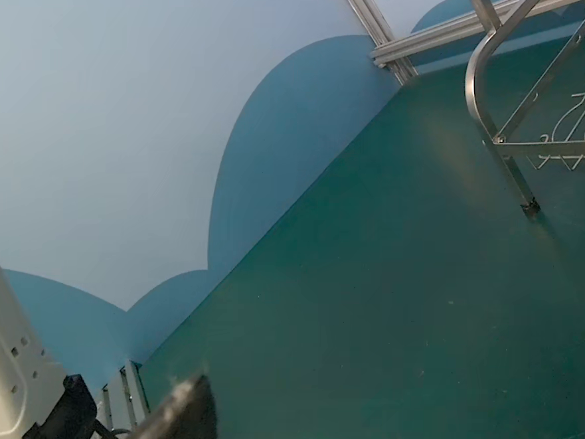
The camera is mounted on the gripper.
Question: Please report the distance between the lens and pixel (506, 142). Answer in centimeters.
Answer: 36.2 cm or so.

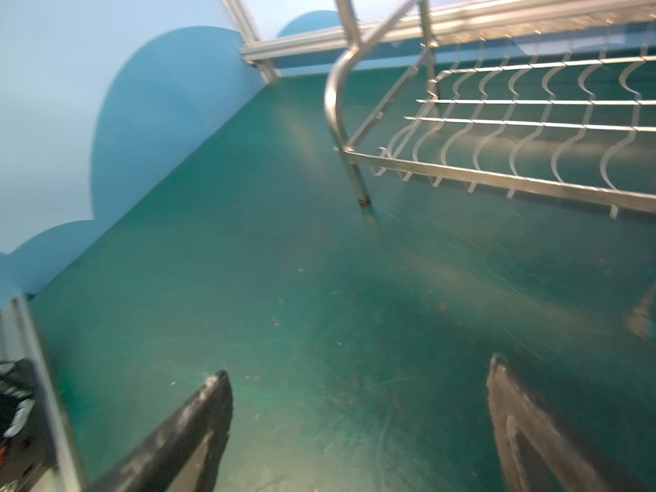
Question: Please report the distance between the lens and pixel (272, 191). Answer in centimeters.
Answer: 46.6 cm or so.

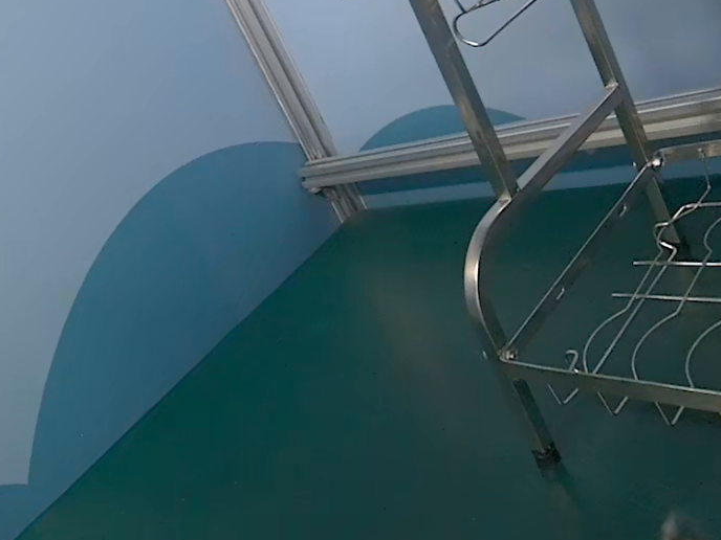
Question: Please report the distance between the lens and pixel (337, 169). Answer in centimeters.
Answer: 100.8 cm or so.

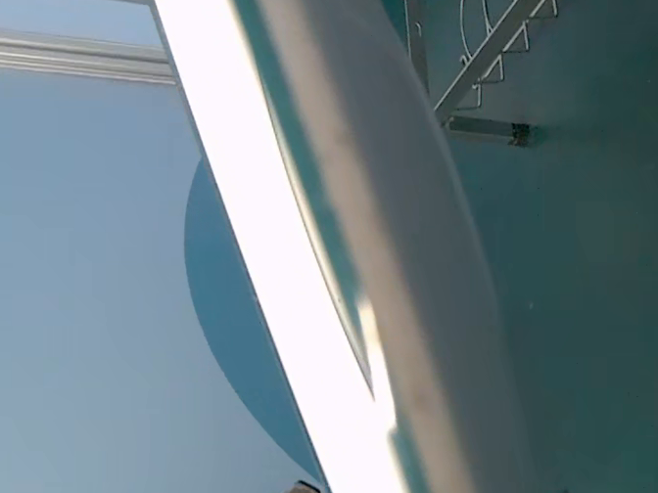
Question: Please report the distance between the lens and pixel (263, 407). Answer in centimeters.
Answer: 94.4 cm or so.

